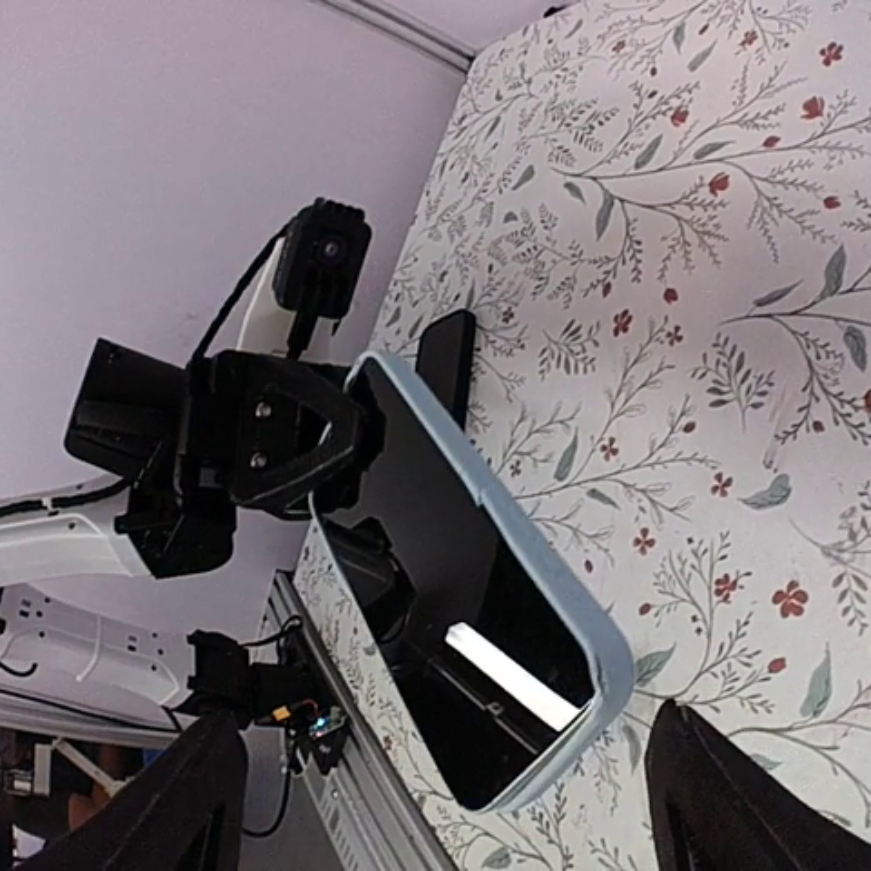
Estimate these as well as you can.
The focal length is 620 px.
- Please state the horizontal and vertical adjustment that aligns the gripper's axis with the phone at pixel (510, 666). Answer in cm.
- 1.8 cm right; 3.0 cm down
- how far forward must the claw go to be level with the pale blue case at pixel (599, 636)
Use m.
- around 0.038 m
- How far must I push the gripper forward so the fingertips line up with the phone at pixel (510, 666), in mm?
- around 47 mm
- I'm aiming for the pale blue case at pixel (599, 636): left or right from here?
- right
